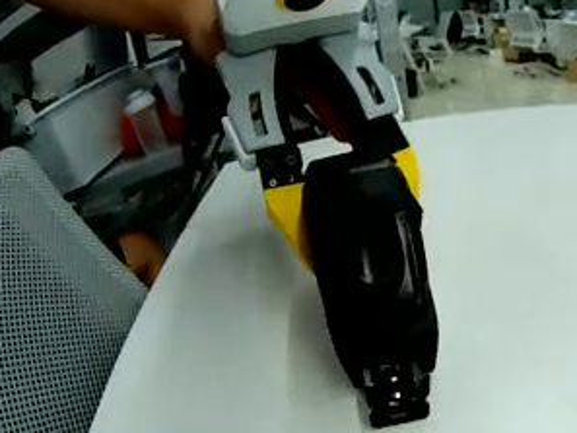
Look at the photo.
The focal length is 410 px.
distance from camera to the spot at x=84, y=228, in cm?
30.4 cm.

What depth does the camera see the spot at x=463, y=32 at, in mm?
4727 mm.

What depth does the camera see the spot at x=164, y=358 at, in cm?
23.6 cm.

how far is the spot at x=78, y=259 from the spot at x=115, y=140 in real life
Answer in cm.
111.7 cm.

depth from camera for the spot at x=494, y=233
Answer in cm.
24.8 cm.

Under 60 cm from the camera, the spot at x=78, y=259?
Yes.

